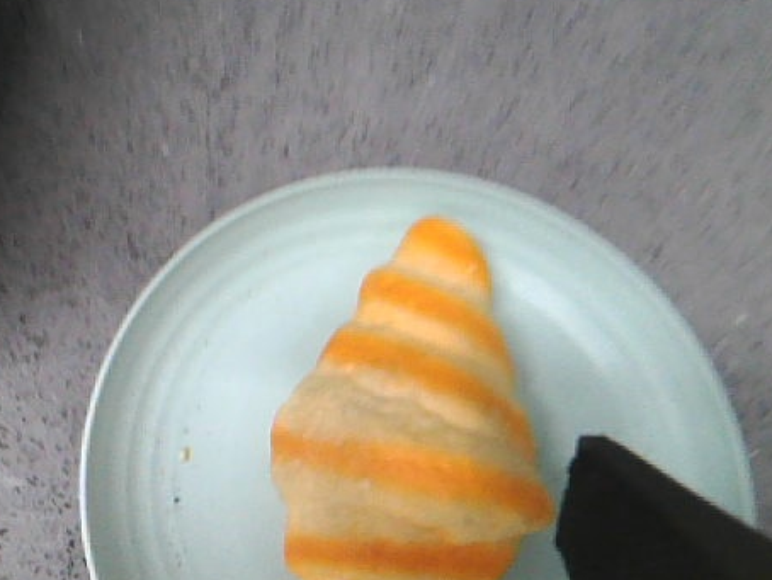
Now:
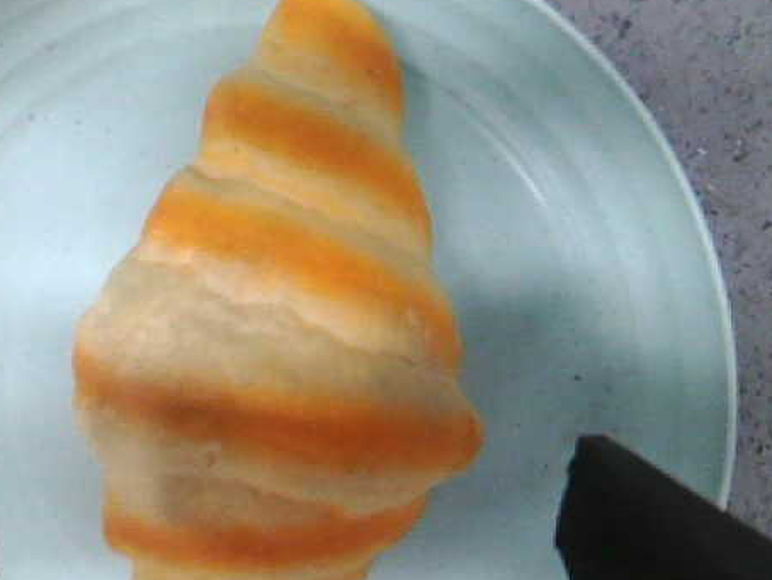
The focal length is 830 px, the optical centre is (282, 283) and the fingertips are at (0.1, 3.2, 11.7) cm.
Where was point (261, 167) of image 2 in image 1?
[397, 318]
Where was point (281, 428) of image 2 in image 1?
[409, 470]
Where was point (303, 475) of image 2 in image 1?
[423, 504]
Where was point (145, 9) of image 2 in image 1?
[324, 232]
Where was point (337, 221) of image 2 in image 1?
[445, 350]
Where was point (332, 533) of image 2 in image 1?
[443, 553]
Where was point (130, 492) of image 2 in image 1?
[306, 517]
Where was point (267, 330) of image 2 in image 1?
[400, 411]
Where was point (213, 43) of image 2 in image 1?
[366, 252]
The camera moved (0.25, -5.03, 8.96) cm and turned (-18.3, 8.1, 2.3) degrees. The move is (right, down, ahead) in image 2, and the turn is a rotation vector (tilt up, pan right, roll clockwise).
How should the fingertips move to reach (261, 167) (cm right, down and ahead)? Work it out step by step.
In image 1: (397, 318)
Lens distortion: small
With the camera's turn undone = (397, 318) rotated by (18.3, -8.1, -2.3) degrees = (276, 45)
Shift in y = 45 - 167 = -122 px
Pixels from centre = 45 - 283 = -238 px
Depth = (focal length · move down - pixels from centre · move ahead) / shift = (830 · (-5.03) - (-238) · 8.96) / (-122) = (-4174.9 - (-2132.48)) / (-122) = -2042.42 / (-122) = 16.7 cm
Right of the camera = (x - centre x) · depth / focal length = (261 - 282) · 16.7 / 830 = -0.4 cm
Down from the camera = (y - centre y) · depth / focal length = (167 - 283) · 16.7 / 830 = -2.3 cm
From the fingertips = (right, down, depth) - fingertips = (-0.4, -2.3, 16.7) - (0.1, 3.2, 11.7) = (-0.5, -5.5, 5.0) cm
Would closing now pinch that exact spot? no
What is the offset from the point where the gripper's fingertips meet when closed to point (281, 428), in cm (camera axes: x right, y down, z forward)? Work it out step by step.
In image 1: (409, 470)
Lens distortion: small
With the camera's turn undone = (409, 470) rotated by (18.3, -8.1, -2.3) degrees = (290, 198)
Shift in y = 198 - 428 = -230 px
Pixels from centre = 198 - 283 = -85 px
Depth = (focal length · move down - pixels from centre · move ahead) / shift = (830 · (-5.03) - (-85) · 8.96) / (-230) = (-4174.9 - (-761.6)) / (-230) = -3413.3 / (-230) = 14.8 cm
Right of the camera = (x - centre x) · depth / focal length = (281 - 282) · 14.8 / 830 = 0.0 cm
Down from the camera = (y - centre y) · depth / focal length = (428 - 283) · 14.8 / 830 = 2.6 cm
From the fingertips = (right, down, depth) - fingertips = (0.0, 2.6, 14.8) - (0.1, 3.2, 11.7) = (-0.1, -0.6, 3.1) cm
Would closing now pinch that exact spot? no
